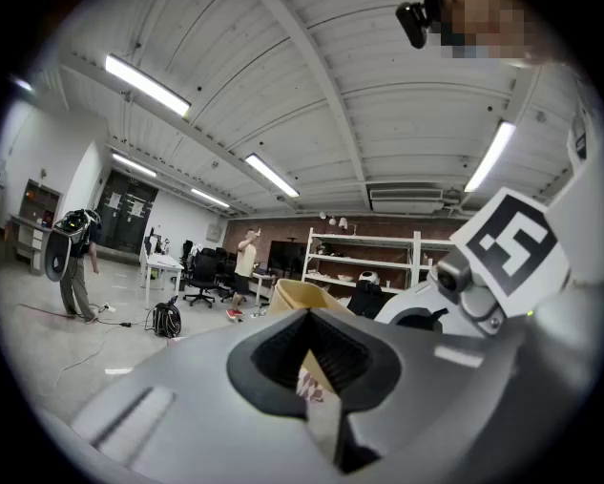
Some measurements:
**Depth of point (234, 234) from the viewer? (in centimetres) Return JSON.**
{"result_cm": 530.1}

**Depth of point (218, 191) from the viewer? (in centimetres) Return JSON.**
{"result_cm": 384.1}

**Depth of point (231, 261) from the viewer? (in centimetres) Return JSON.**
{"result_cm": 375.2}

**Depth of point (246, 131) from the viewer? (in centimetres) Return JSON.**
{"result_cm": 167.1}

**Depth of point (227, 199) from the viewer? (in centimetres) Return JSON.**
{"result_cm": 407.7}

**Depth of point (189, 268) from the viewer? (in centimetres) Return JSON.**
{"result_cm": 324.3}

